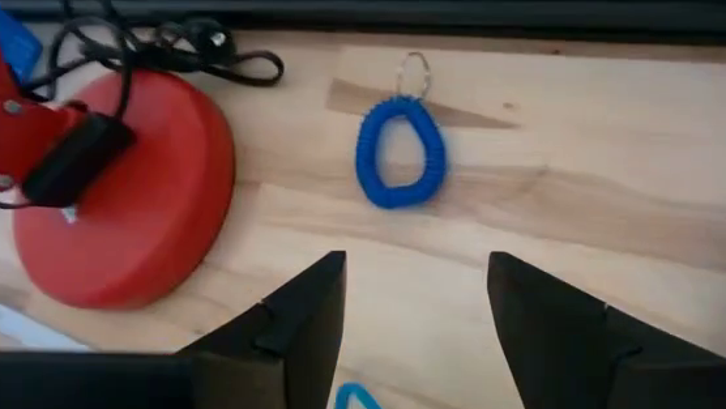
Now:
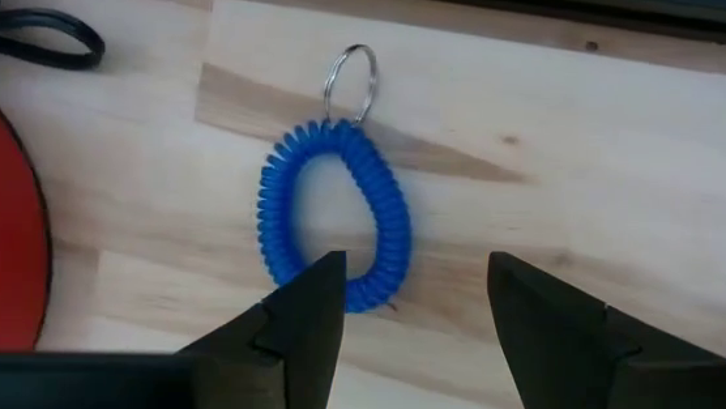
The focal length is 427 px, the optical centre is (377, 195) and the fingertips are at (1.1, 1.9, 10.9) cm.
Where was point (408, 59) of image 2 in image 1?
[451, 67]
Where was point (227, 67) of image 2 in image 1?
[347, 79]
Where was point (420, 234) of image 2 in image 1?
[452, 161]
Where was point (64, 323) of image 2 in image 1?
[235, 226]
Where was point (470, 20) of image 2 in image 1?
[486, 43]
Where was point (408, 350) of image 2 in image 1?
[441, 235]
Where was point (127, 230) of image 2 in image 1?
[280, 171]
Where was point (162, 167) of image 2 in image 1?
[304, 135]
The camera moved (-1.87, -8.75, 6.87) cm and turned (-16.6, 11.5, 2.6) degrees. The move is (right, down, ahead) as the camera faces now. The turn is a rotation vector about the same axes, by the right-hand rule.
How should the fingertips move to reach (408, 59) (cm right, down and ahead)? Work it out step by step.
Same point in image 1: (451, 67)
Lens distortion: small
Without the rotation = (451, 67) rotated by (16.6, -11.5, -2.6) degrees = (359, -84)
Parallax in y = -84 - 59 = -143 px
Pixels from centre = -84 - 195 = -279 px
Depth = (focal length · move down - pixels from centre · move ahead) / parallax = (427 · (-8.75) - (-279) · 6.87) / (-143) = (-3736.25 - (-1916.73)) / (-143) = -1819.52 / (-143) = 12.7 cm
Right of the camera = (x - centre x) · depth / focal length = (408 - 377) · 12.7 / 427 = 0.9 cm
Down from the camera = (y - centre y) · depth / focal length = (59 - 195) · 12.7 / 427 = -4.0 cm
Offset = (right, down, depth) - fingertips = (0.9, -4.0, 12.7) - (1.1, 1.9, 10.9) = (-0.2, -5.9, 1.8) cm
If I closed now, would that point be between the fingertips? no
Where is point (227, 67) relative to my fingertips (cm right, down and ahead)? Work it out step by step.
Same point in image 1: (347, 79)
Lens distortion: small
Without the rotation = (347, 79) rotated by (16.6, -11.5, -2.6) degrees = (238, -74)
Parallax in y = -74 - 67 = -141 px
Pixels from centre = -74 - 195 = -269 px
Depth = (focal length · move down - pixels from centre · move ahead) / parallax = (427 · (-8.75) - (-269) · 6.87) / (-141) = (-3736.25 - (-1848.03)) / (-141) = -1888.22 / (-141) = 13.4 cm
Right of the camera = (x - centre x) · depth / focal length = (227 - 377) · 13.4 / 427 = -4.7 cm
Down from the camera = (y - centre y) · depth / focal length = (67 - 195) · 13.4 / 427 = -4.0 cm
Offset = (right, down, depth) - fingertips = (-4.7, -4.0, 13.4) - (1.1, 1.9, 10.9) = (-5.8, -5.9, 2.5) cm
If I closed now, would that point be between the fingertips? no
